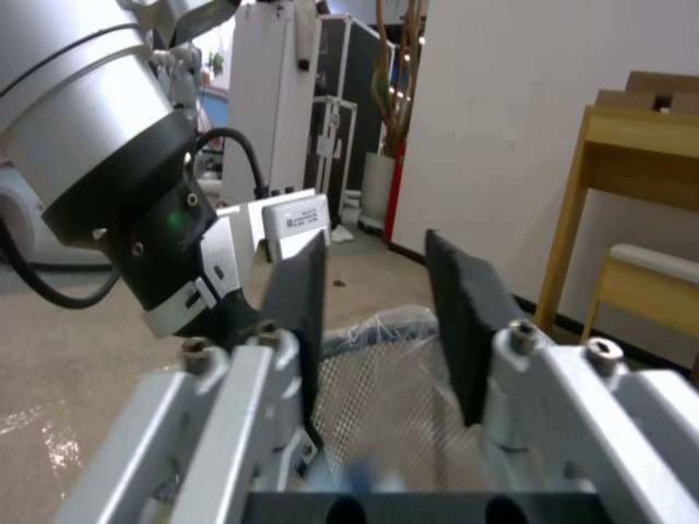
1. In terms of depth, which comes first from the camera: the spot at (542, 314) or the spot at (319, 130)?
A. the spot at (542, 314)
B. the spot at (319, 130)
A
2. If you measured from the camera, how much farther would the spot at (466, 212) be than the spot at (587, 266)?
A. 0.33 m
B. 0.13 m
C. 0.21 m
A
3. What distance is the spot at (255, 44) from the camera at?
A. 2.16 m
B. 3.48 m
A
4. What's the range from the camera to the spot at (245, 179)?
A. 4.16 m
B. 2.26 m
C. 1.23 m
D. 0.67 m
B
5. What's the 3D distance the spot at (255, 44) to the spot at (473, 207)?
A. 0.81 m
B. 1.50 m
B
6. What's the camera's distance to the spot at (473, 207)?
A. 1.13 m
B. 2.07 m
B
